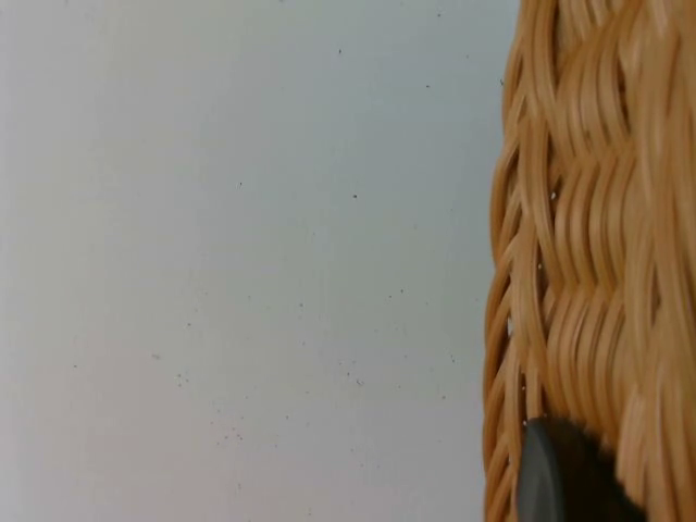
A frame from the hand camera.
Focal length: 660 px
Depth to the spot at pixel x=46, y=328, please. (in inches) It's about 9.9 in away.
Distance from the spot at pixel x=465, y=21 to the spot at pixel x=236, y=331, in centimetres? Just about 18.7 cm.
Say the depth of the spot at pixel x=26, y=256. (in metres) About 0.252 m.
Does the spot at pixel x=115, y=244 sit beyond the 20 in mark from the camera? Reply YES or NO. NO
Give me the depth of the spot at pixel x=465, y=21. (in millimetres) That's 328 mm.
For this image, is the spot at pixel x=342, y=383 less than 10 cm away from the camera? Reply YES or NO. NO
